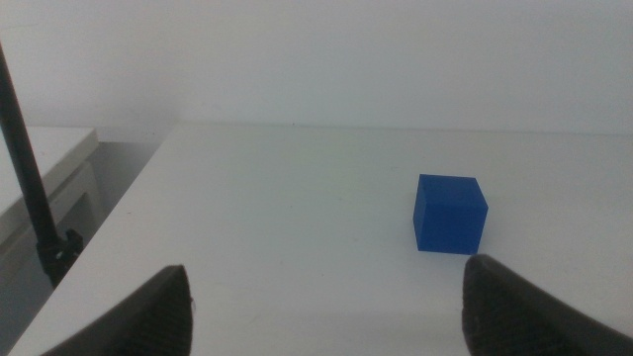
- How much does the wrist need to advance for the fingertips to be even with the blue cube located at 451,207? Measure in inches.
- Roughly 9.0 in.
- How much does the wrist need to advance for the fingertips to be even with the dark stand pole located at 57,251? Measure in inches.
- Roughly 10.5 in.
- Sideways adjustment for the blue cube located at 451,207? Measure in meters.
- Right by 0.106 m.
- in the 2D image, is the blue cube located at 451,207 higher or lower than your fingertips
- Higher.
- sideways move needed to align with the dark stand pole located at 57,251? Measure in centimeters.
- Left by 24.4 cm.
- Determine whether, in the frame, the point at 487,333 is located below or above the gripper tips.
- Below.
